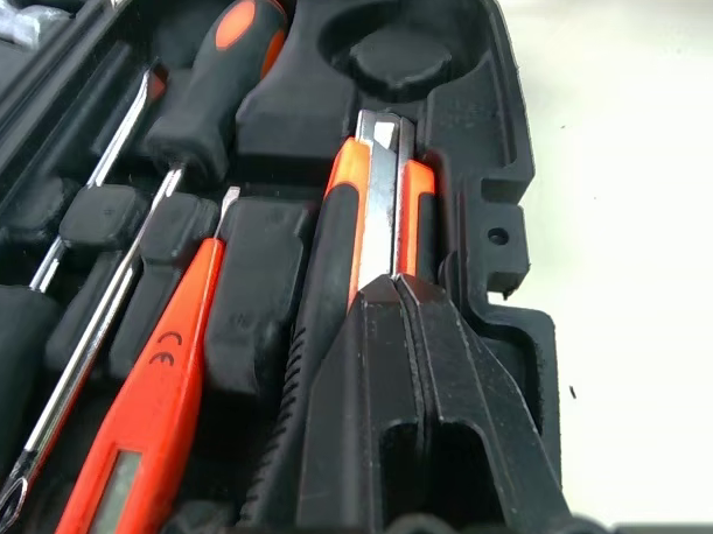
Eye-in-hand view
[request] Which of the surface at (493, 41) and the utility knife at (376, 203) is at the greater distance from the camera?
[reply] The surface at (493, 41)
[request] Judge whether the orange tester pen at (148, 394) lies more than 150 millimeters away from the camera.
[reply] No
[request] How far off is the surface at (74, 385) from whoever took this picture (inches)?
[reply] Around 3.8 inches
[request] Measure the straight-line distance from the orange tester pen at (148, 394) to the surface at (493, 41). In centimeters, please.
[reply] Around 14.0 centimeters
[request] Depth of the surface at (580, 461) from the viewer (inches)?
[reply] Around 3.9 inches
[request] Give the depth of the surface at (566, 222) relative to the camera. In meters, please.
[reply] Around 0.136 meters
